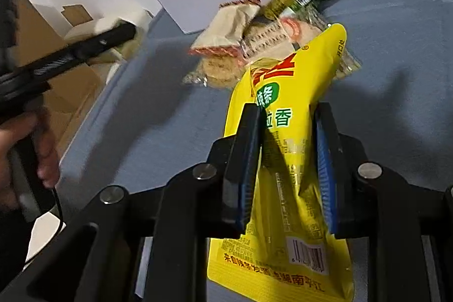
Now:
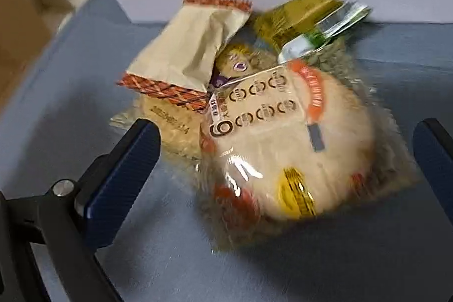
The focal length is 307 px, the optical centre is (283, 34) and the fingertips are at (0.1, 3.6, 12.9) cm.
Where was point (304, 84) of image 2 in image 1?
[289, 26]
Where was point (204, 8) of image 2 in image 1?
[232, 6]
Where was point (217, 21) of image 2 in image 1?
[241, 11]
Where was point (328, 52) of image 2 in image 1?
[304, 13]
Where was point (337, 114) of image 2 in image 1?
[308, 36]
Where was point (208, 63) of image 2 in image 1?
[239, 33]
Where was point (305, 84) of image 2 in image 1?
[290, 26]
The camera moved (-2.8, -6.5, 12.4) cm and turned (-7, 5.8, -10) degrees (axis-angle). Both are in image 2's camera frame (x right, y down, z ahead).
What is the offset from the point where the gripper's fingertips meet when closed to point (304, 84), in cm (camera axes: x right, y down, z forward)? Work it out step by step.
Match in image 1: (289, 26)
Lens distortion: small
With the camera's turn undone = (289, 26) rotated by (7, -5.8, 10) degrees = (263, -13)
Shift in y = -13 - 84 = -97 px
Pixels from centre = -13 - 34 = -47 px
Depth = (focal length · move down - pixels from centre · move ahead) / shift = (307 · (-6.5) - (-47) · 12.4) / (-97) = (-1995.5 - (-582.8)) / (-97) = -1412.7 / (-97) = 14.6 cm
Right of the camera = (x - centre x) · depth / focal length = (304 - 283) · 14.6 / 307 = 1.0 cm
Down from the camera = (y - centre y) · depth / focal length = (84 - 34) · 14.6 / 307 = 2.4 cm
From the fingertips = (right, down, depth) - fingertips = (1.0, 2.4, 14.6) - (0.1, 3.6, 12.9) = (0.9, -1.2, 1.7) cm
Would the fingertips close on that exact spot? no
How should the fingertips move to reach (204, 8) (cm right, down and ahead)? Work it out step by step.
Match in image 1: (232, 6)
Lens distortion: small
With the camera's turn undone = (232, 6) rotated by (7, -5.8, 10) degrees = (207, -45)
Shift in y = -45 - 8 = -53 px
Pixels from centre = -45 - 34 = -79 px
Depth = (focal length · move down - pixels from centre · move ahead) / shift = (307 · (-6.5) - (-79) · 12.4) / (-53) = (-1995.5 - (-979.6)) / (-53) = -1015.9 / (-53) = 19.2 cm
Right of the camera ≈ -5.1 cm
Down from the camera ≈ -1.6 cm
From the fingertips = (right, down, depth) - fingertips = (-5.1, -1.6, 19.2) - (0.1, 3.6, 12.9) = (-5.2, -5.2, 6.3) cm
Would the fingertips close on that exact spot? no
